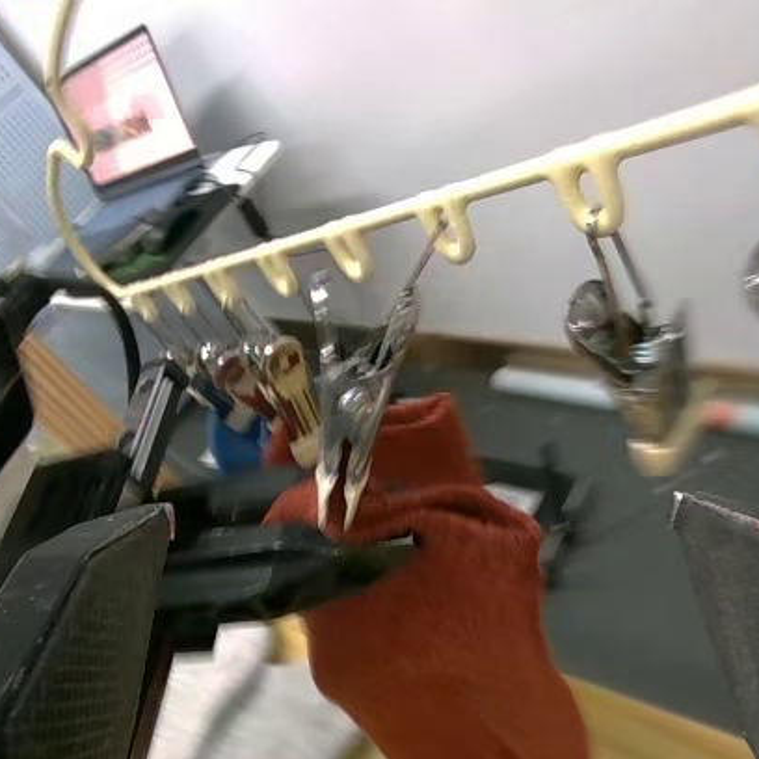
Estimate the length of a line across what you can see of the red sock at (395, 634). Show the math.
Real size ≈ 6.7 cm
Edge pixels: (311, 654), (539, 602)
Size in pixels = √((539 − 311)² + (654 − 602)²) = 234 px
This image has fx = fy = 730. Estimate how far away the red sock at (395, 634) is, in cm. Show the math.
Depth = focal length × real size ÷ size in pixels = 730 × 6.7 ÷ 234 = 20.9 cm
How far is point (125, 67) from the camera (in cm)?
130.4
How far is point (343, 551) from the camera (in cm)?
16.1
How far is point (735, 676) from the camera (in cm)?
9.1
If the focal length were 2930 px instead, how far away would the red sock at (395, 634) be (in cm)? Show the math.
Depth = focal length × real size ÷ size in pixels = 2930 × 6.7 ÷ 234 = 83.9 cm
